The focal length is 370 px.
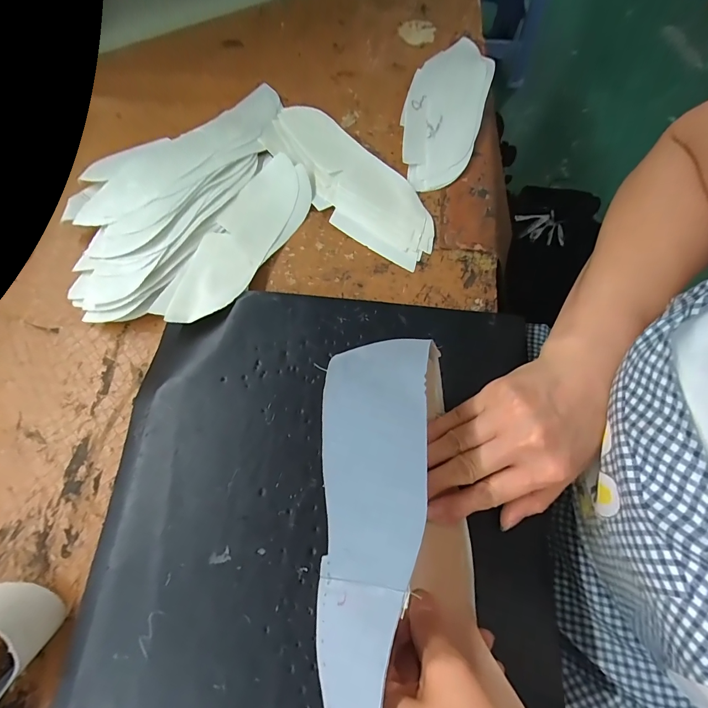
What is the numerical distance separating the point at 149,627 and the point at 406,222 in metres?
0.388

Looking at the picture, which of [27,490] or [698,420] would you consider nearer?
[698,420]

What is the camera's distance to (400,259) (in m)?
0.369

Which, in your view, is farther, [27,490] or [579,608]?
[579,608]

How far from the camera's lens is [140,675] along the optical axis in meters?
0.230

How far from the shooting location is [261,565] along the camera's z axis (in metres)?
0.253

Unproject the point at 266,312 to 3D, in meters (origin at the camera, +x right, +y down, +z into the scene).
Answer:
(-0.076, -0.036, 0.318)

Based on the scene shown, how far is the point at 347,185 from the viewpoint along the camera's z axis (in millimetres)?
385

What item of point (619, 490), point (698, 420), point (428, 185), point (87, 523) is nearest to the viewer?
point (698, 420)

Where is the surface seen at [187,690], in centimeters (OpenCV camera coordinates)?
(-10.3, 20.8, 22.8)

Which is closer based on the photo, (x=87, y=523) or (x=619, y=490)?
(x=619, y=490)

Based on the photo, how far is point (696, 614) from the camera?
0.170 meters

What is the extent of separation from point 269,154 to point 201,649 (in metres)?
0.427

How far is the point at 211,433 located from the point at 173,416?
0.107ft

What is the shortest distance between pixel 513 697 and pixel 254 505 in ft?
0.622

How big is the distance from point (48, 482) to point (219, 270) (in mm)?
214

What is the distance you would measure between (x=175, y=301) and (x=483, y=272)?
286 millimetres

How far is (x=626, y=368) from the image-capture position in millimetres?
223

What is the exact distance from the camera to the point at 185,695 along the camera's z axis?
227mm

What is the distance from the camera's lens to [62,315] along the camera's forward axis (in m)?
0.332

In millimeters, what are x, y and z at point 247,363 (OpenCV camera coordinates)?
(-88, 8, 304)

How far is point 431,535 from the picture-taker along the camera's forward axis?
26.1 cm

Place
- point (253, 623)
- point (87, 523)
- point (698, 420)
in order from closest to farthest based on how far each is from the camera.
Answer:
point (698, 420), point (253, 623), point (87, 523)
